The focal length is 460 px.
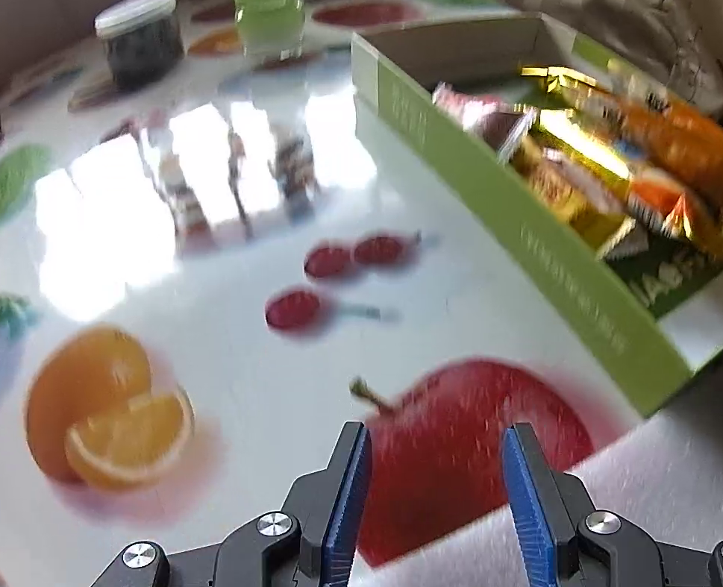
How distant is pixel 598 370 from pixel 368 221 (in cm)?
11.0

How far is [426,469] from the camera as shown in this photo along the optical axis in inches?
5.15

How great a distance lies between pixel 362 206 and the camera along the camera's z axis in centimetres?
20.0

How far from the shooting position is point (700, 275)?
0.540 feet

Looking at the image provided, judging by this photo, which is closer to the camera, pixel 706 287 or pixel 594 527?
pixel 594 527

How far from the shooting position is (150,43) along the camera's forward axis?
0.984ft

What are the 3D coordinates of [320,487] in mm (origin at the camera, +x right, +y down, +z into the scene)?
(-10, 41, 92)

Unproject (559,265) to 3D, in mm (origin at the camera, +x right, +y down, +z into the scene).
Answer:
(68, -10, 148)

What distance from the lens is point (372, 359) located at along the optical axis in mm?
154

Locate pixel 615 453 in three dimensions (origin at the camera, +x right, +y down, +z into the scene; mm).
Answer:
(78, 50, 121)

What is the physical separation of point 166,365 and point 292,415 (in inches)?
2.09

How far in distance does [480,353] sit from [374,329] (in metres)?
0.04

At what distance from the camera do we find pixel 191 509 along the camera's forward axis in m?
0.13

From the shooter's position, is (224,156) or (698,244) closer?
(698,244)

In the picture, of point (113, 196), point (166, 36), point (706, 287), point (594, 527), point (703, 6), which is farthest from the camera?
point (703, 6)

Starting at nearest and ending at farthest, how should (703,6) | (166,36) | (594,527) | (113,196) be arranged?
1. (594,527)
2. (113,196)
3. (166,36)
4. (703,6)

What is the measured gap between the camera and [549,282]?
0.520 ft

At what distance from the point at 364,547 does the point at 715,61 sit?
0.70m

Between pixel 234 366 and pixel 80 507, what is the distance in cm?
7.9

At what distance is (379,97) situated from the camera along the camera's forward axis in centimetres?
23.6

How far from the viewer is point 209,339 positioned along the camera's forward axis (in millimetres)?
163

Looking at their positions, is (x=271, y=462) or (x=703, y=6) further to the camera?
(x=703, y=6)

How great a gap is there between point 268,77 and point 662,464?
0.31 metres
